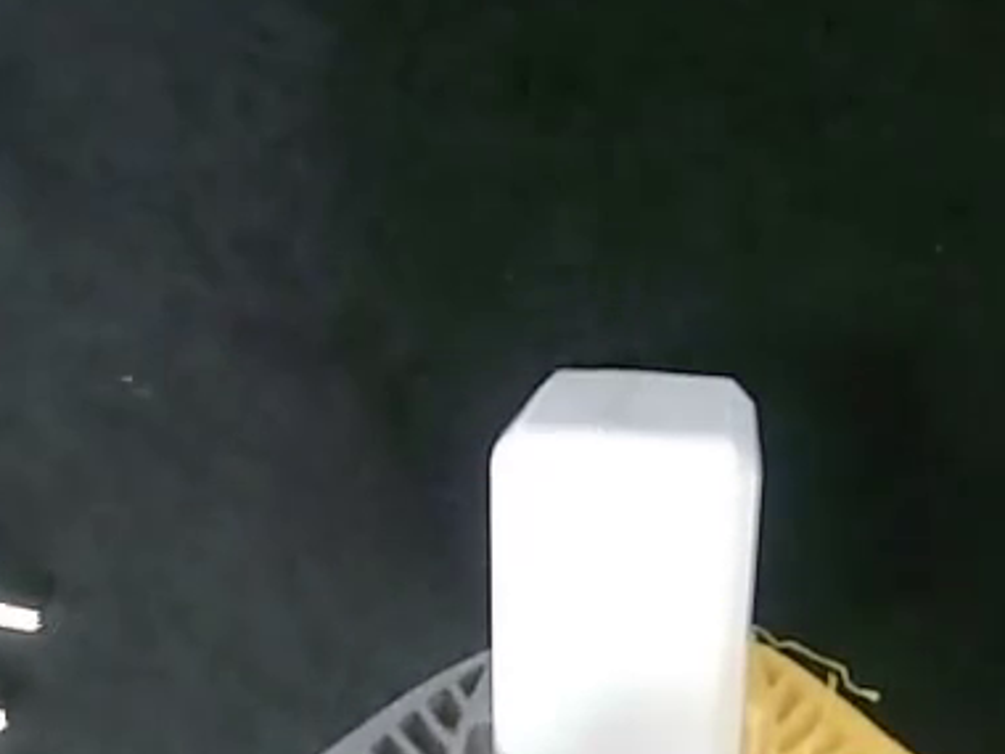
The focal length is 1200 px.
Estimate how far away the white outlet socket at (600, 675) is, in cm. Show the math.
Real size ~ 2.2 cm
Endpoints: (493, 675), (747, 675)
Apparent size = 747 - 493 = 254 px
Depth = focal length * real size / apparent size = 1200 * 2.2 / 254 = 10.4 cm
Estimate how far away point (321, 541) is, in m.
0.125
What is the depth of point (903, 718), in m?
0.131
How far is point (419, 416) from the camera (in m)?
0.119
